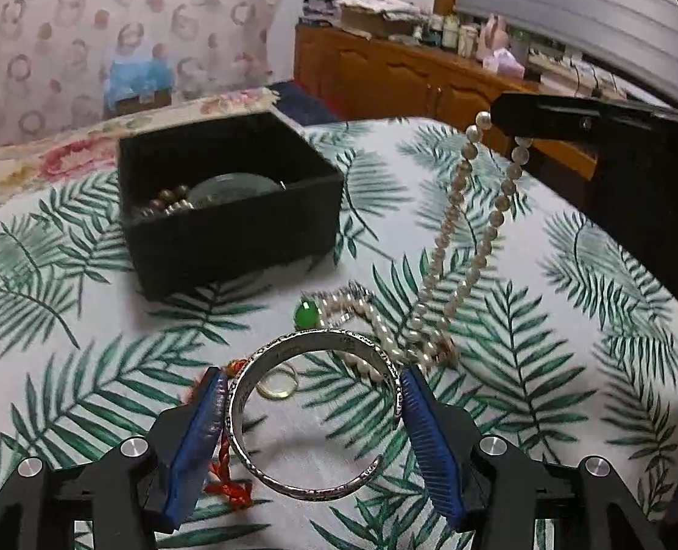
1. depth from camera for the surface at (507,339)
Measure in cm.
21.2 cm
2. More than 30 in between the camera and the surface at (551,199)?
Nope
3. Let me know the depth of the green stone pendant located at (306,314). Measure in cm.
19.2 cm
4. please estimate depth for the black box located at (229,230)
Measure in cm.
19.6 cm
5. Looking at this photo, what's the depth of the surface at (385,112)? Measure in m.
1.666 m
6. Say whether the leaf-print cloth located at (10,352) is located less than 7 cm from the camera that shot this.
Nope
